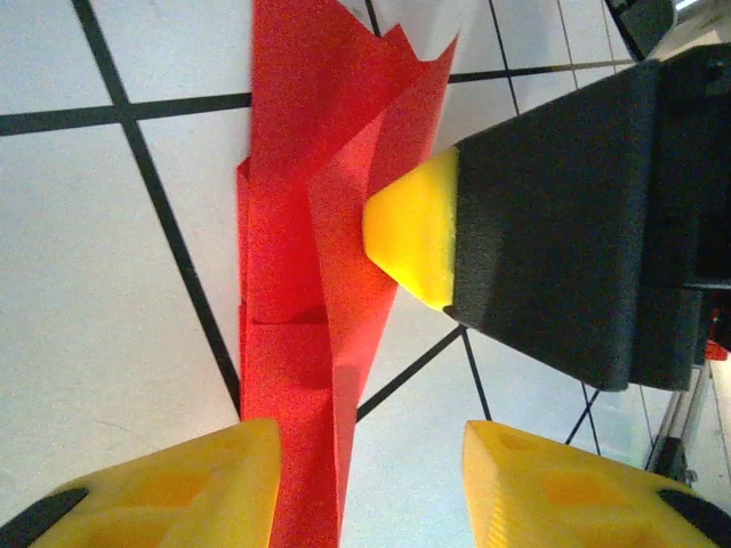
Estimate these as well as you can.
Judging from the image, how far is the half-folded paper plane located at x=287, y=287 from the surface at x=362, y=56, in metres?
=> 0.087 metres
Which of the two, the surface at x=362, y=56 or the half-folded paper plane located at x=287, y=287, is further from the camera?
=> the surface at x=362, y=56
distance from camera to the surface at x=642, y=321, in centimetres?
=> 8.4 centimetres
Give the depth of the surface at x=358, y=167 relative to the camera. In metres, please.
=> 0.142 metres
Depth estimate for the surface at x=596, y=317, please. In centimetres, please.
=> 8.2 centimetres
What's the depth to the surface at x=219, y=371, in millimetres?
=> 113 millimetres
